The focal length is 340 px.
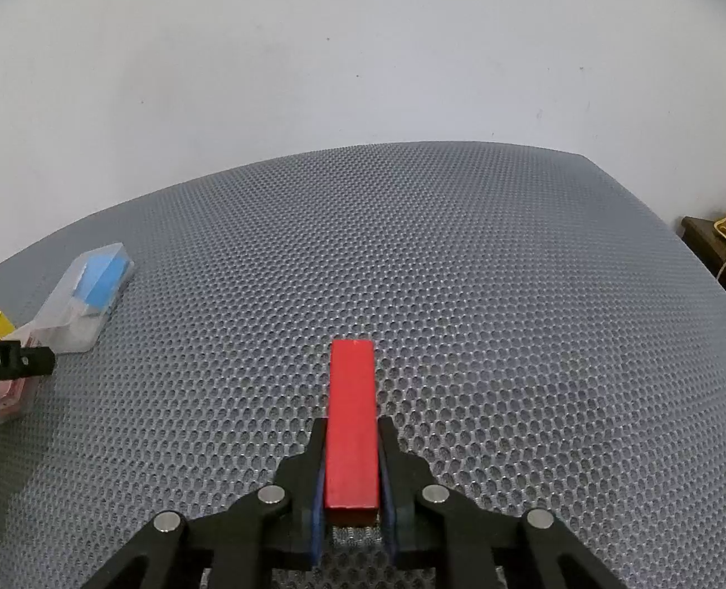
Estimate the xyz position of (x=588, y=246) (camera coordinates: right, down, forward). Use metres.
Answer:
(0.183, -0.045, 0.235)

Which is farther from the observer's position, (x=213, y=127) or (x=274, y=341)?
(x=213, y=127)

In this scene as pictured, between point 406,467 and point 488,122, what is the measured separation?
463 mm

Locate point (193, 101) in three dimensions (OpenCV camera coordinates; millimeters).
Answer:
(-206, -250, 343)

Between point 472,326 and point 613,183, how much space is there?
0.342 metres

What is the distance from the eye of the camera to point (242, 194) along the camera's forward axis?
13.17 inches

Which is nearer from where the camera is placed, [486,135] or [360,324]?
[360,324]

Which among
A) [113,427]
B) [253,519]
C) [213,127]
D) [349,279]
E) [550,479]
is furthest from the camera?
[213,127]

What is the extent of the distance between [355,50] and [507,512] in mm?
452

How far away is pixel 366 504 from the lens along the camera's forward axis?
0.079m

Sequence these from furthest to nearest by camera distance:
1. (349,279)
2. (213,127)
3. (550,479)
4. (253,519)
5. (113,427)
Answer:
(213,127), (349,279), (113,427), (550,479), (253,519)

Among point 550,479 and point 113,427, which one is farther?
point 113,427

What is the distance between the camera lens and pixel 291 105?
376mm

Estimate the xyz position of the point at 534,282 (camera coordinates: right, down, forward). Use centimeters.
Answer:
(11.1, -1.0, 20.4)

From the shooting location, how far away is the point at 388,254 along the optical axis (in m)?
0.233

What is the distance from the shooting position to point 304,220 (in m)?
0.276

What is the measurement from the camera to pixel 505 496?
11.2cm

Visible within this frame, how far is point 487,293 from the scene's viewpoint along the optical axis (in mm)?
199

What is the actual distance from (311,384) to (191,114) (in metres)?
0.389

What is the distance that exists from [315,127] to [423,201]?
207mm

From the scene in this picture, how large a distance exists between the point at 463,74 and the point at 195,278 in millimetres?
397

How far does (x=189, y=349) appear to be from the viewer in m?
0.184

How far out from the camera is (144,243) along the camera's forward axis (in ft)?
0.947
